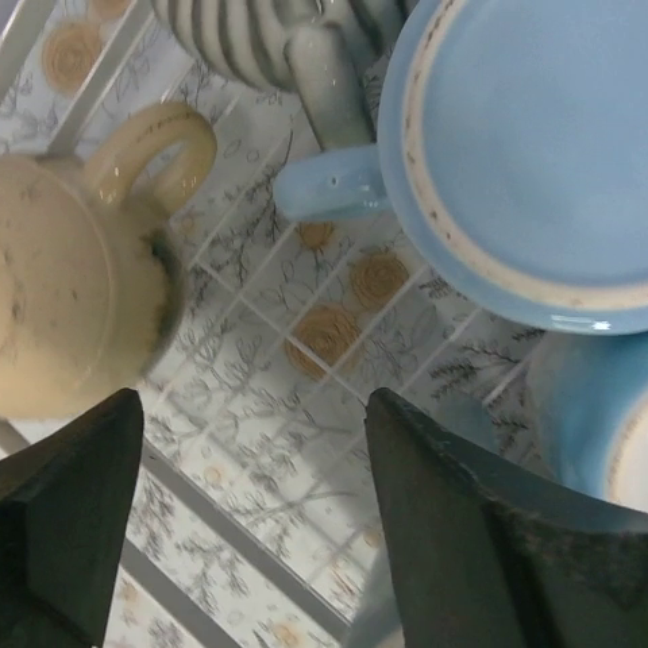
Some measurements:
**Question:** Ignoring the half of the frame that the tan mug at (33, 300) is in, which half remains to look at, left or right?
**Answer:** right

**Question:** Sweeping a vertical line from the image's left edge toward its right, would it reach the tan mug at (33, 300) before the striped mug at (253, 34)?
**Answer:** yes

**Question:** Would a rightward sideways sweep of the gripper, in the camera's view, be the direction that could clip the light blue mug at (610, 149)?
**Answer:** yes

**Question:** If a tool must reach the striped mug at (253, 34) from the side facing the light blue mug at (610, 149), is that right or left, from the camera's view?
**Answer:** right

